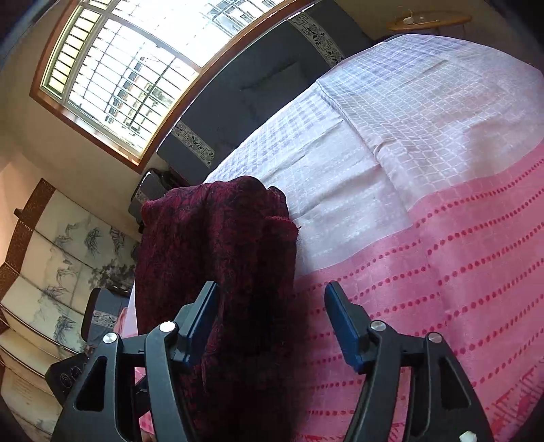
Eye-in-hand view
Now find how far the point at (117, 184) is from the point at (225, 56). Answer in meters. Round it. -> 1.45m
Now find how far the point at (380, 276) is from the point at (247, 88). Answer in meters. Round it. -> 1.16m
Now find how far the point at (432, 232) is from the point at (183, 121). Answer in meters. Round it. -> 1.43m
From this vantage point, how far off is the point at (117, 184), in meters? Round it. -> 1.53m
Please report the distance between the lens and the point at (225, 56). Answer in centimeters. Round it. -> 95cm
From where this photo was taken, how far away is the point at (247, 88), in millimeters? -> 942mm
